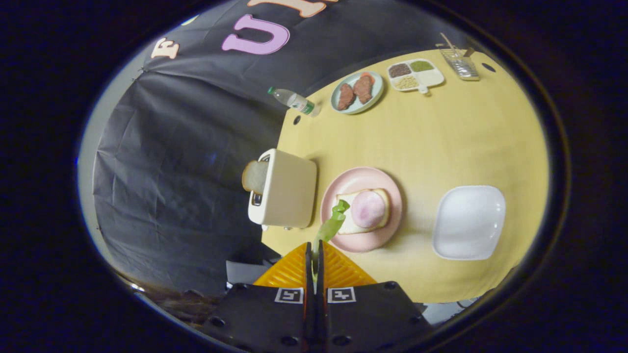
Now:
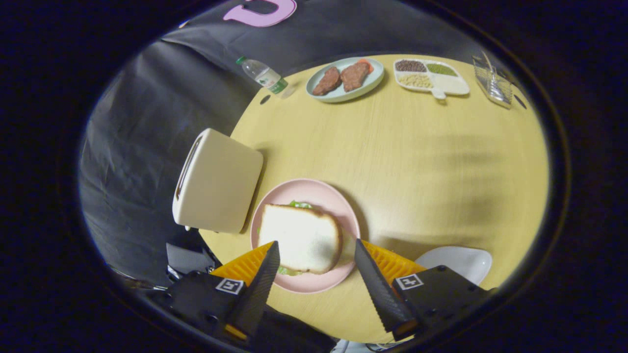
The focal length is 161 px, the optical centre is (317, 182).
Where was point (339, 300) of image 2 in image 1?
[400, 254]
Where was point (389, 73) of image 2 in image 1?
[387, 81]
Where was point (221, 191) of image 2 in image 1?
[292, 193]
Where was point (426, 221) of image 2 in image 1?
[440, 178]
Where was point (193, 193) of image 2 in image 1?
[273, 197]
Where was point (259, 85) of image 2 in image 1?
[285, 108]
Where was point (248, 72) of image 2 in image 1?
[281, 100]
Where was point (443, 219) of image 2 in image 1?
[452, 174]
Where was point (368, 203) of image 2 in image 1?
[400, 176]
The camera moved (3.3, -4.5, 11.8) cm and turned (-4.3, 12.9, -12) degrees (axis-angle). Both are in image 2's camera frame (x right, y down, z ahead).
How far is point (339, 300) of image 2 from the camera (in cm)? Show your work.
Match in image 1: (400, 254)
Lens distortion: too large to triangulate
Estimated depth ≈ 18.8 cm
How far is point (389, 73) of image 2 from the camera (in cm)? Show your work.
Match in image 1: (387, 81)
Lens distortion: too large to triangulate
Estimated depth ≈ 26.5 cm
